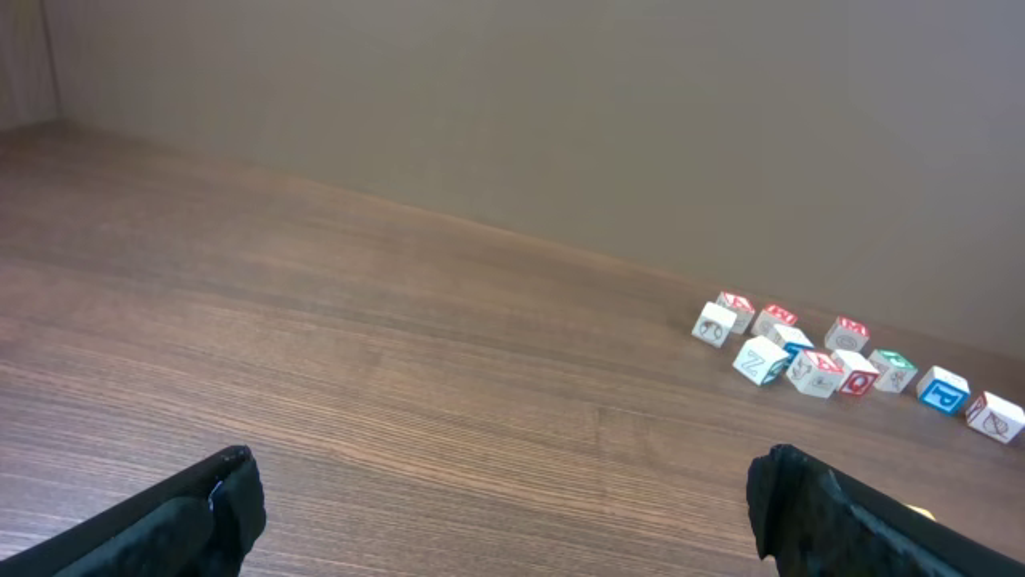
Operator: Looking at the white cube at column 759, row 361, how wide is it? Roughly is fine. Reply in plain English.
Robot: The width across the white cube at column 759, row 361 works out to 0.04 m.
Operator: How far into the scene is the white cube at column 759, row 361, counting from the camera? Roughly is fine. Reply in plain English.
Robot: The image puts the white cube at column 759, row 361 at a depth of 0.46 m.
Operator: Range to the red-lettered cube at column 859, row 371? Roughly is fine. Reply in plain English.
Robot: Measured from the camera, the red-lettered cube at column 859, row 371 is 0.48 m away.
